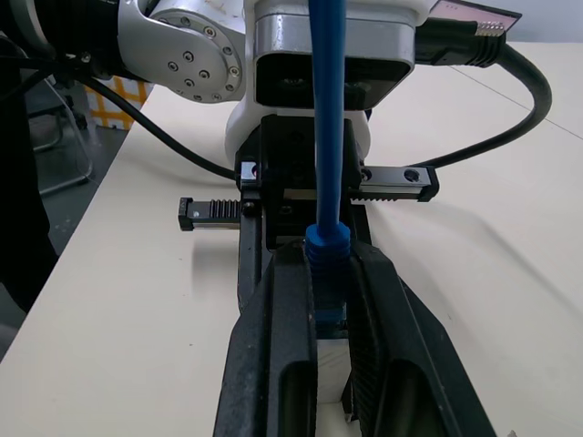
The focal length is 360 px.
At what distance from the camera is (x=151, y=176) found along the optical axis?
0.873ft

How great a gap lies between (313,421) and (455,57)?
115 millimetres

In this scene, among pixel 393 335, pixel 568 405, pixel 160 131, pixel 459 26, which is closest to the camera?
pixel 393 335

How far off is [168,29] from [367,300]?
17.8 centimetres

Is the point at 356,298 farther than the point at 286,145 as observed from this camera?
No

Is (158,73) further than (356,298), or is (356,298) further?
(158,73)

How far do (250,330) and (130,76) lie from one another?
201 mm

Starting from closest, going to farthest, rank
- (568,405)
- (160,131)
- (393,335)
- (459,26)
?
(393,335) < (459,26) < (568,405) < (160,131)

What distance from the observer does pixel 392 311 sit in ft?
0.217

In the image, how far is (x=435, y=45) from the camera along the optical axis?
0.375 ft

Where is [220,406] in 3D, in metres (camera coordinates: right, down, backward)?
(-0.011, 0.029, -0.057)

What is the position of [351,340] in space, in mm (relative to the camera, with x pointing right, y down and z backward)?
(14, 26, -79)

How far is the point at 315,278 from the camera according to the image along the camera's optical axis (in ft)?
0.282

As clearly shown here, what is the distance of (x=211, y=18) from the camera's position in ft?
0.584

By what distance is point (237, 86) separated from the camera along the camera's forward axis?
0.205 meters

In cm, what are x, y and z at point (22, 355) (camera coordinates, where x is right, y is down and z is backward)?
(-12.5, 6.3, -16.7)

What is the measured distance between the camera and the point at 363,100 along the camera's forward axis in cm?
11.9

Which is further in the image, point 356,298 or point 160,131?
point 160,131

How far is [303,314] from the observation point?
6.6 cm

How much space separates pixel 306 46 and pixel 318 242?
0.052 m

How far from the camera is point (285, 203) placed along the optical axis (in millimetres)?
135

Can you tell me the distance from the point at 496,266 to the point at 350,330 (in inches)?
7.26

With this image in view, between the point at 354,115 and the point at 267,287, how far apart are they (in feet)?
0.307
